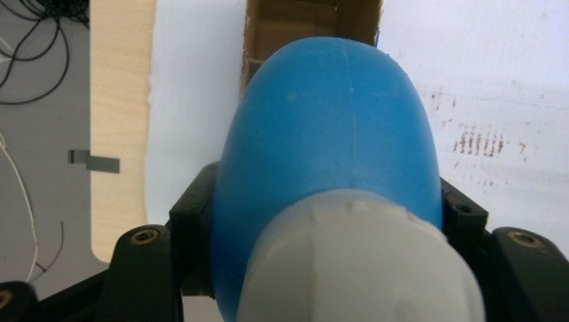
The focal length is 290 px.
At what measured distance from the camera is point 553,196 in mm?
429

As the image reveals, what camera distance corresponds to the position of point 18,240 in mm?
1074

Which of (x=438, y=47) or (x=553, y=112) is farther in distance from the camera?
(x=553, y=112)

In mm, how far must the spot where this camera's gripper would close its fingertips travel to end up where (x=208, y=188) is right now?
38

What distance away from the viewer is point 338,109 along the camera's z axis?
84mm

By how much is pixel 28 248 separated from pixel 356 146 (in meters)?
1.439

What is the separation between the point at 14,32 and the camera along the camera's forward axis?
0.941m

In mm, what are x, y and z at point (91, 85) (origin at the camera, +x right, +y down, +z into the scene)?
(-258, -102, 386)

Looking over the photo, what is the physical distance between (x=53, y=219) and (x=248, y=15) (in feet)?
4.047

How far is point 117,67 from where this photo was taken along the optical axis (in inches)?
15.05

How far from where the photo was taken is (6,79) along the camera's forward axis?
0.974 metres

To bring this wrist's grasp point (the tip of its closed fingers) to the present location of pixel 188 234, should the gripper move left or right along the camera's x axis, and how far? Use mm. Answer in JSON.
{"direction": "left", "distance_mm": 38}

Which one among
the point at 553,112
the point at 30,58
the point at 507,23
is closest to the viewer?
the point at 507,23

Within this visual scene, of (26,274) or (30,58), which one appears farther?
(26,274)

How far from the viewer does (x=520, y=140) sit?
1.345ft

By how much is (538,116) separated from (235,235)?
1.633ft

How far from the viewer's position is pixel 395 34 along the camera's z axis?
0.374 meters

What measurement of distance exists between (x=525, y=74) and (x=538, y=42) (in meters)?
0.043

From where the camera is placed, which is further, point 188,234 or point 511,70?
point 511,70

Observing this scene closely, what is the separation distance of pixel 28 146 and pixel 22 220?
27.9 centimetres

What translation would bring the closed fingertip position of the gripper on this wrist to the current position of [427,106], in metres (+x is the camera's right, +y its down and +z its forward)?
(0.184, -0.082, 0.281)

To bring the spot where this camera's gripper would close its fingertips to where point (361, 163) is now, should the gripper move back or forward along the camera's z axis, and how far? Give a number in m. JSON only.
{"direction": "back", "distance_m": 0.035}

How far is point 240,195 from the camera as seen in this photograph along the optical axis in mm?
83

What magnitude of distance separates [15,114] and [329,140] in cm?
132.3

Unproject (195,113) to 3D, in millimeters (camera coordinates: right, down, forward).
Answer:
(-119, -64, 385)

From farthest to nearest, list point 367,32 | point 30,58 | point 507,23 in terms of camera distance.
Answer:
point 30,58 > point 507,23 > point 367,32

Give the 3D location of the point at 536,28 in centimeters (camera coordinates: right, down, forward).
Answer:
(33.2, -17.5, 38.2)
